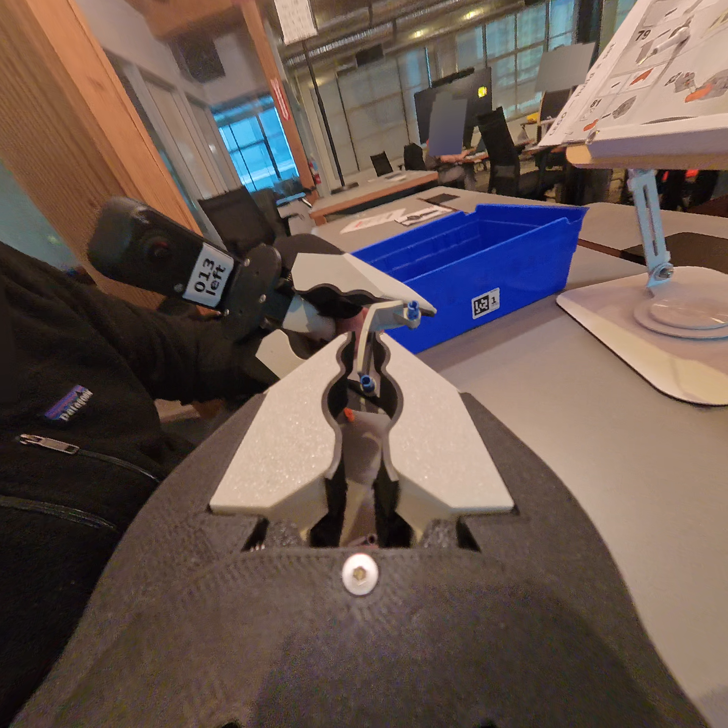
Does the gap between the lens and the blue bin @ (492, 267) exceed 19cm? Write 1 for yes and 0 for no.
1
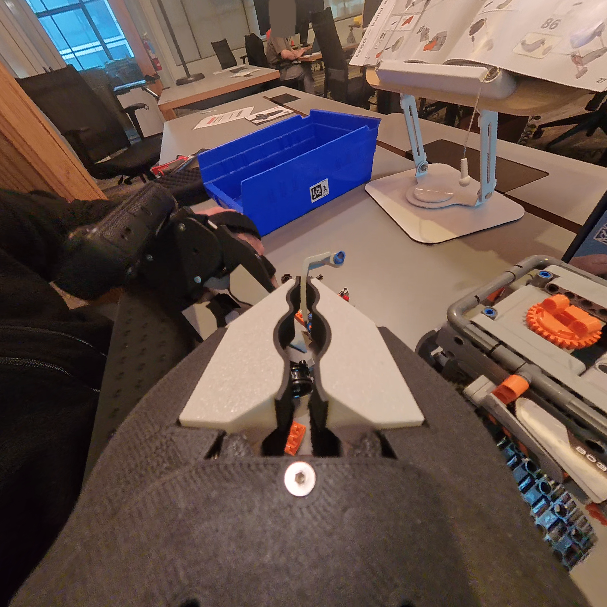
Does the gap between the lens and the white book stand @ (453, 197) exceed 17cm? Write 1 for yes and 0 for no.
1
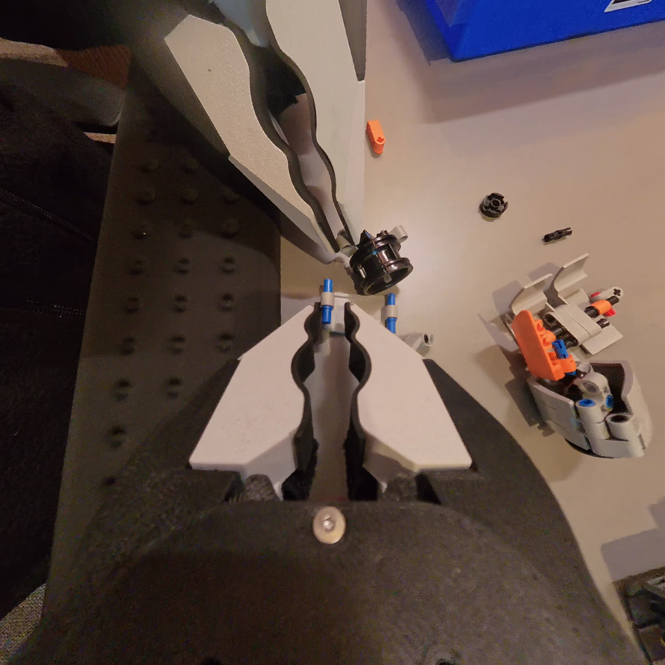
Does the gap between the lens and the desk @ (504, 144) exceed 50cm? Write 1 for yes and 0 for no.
0
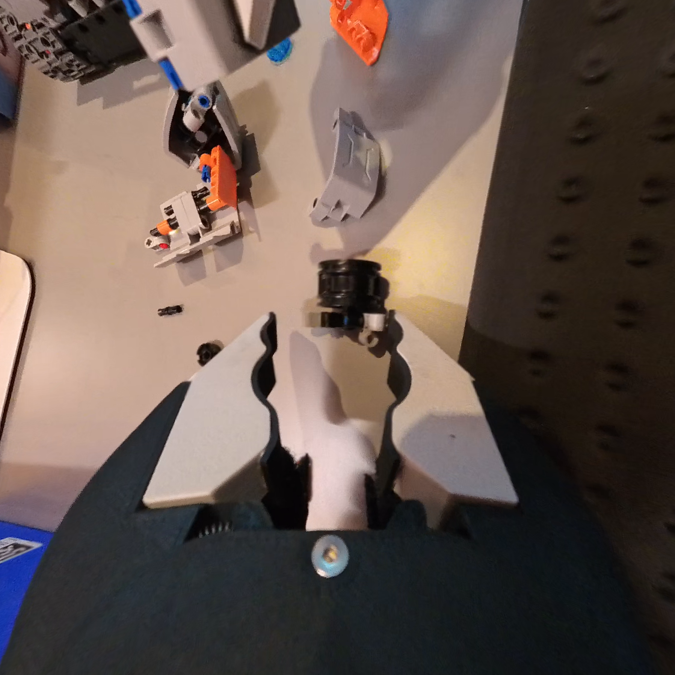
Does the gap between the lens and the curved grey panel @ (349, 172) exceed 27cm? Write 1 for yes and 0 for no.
0
